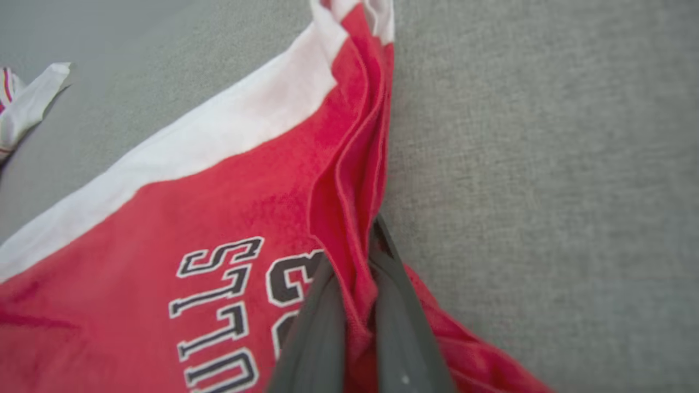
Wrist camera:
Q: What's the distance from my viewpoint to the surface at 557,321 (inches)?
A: Roughly 2.7 inches from the viewpoint.
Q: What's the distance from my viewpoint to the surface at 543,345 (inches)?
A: Roughly 2.7 inches from the viewpoint.
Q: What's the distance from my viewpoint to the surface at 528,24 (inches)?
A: Roughly 3.5 inches from the viewpoint.
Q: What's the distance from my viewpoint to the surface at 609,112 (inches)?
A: Roughly 2.9 inches from the viewpoint.
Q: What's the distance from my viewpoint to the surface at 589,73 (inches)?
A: Roughly 3.0 inches from the viewpoint.
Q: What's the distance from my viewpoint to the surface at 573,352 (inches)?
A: Roughly 2.7 inches from the viewpoint.
